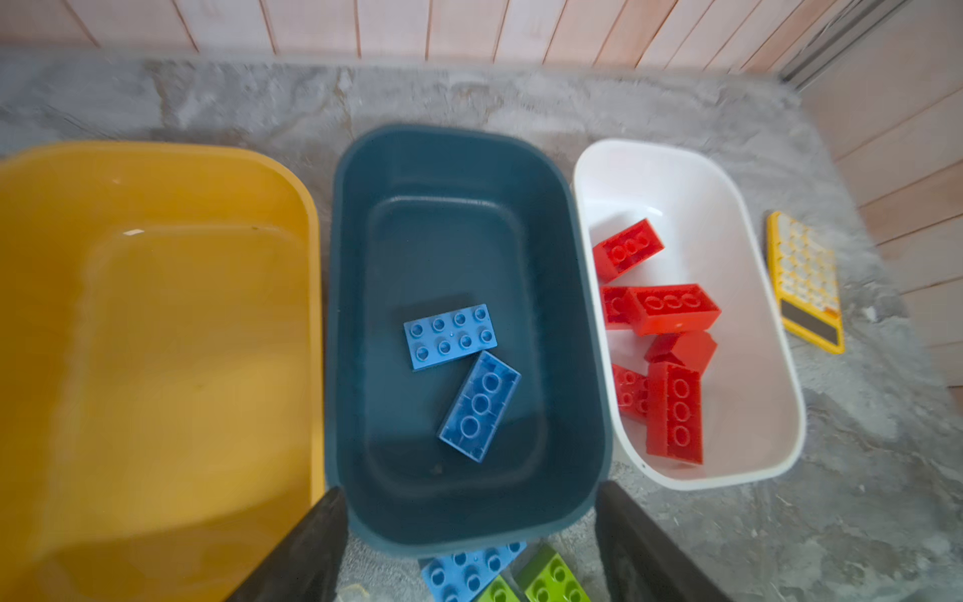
Would the hand remain short of the dark teal rounded plastic tub at (334,312) following a 70 mm forward move along its axis?
Answer: Yes
If I want the fingers aimed exactly at the dark teal rounded plastic tub at (334,312), how do I shift them without going forward?
Answer: 74 mm to the left and 3 mm up
